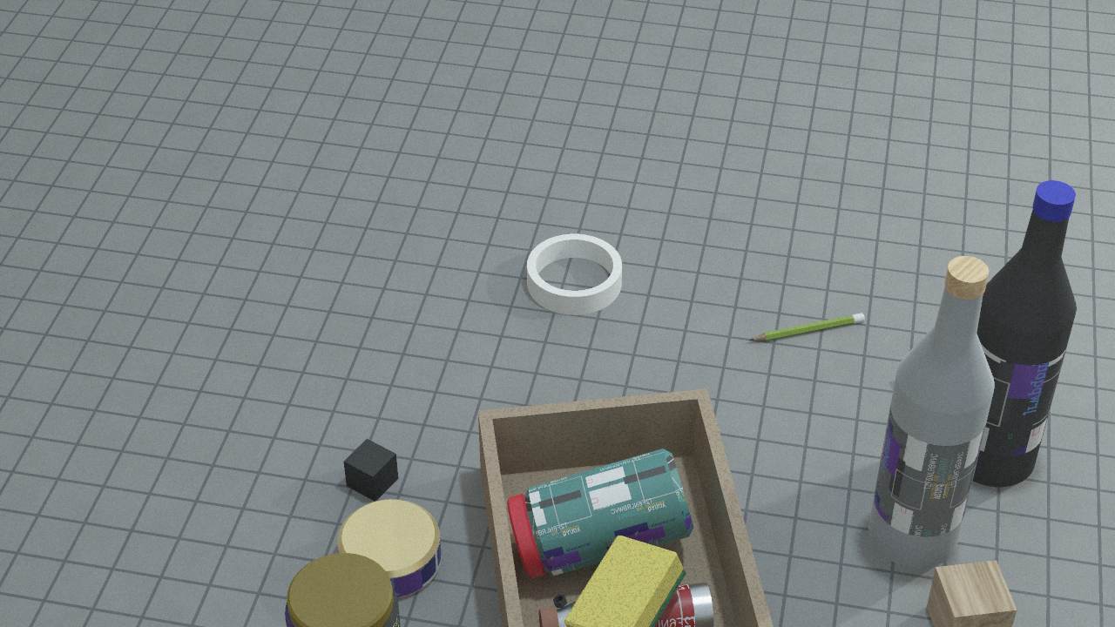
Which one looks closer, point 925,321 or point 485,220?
point 925,321

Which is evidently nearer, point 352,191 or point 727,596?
point 727,596

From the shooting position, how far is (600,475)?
4.771ft

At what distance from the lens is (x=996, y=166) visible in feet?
6.23

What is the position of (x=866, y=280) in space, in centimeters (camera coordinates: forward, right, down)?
(176.4, 30.5, -3.2)

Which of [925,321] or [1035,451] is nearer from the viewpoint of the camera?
[1035,451]

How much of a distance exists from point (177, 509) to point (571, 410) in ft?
1.16

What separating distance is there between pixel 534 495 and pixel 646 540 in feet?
0.32

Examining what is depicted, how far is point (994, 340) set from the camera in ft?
4.80

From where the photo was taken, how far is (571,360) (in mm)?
1681

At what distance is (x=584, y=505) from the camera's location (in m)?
1.44

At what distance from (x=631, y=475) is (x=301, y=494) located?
0.31 m

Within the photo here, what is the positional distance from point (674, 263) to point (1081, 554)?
495mm

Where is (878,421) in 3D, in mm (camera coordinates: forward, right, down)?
(1623, 292, 99)

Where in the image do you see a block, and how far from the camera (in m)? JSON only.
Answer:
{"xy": [371, 469], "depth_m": 1.537}

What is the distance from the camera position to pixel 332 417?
1.63m

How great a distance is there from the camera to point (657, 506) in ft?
4.71

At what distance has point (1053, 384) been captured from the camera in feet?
4.91

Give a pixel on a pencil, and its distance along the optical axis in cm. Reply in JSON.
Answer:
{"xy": [810, 327], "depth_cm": 170.4}
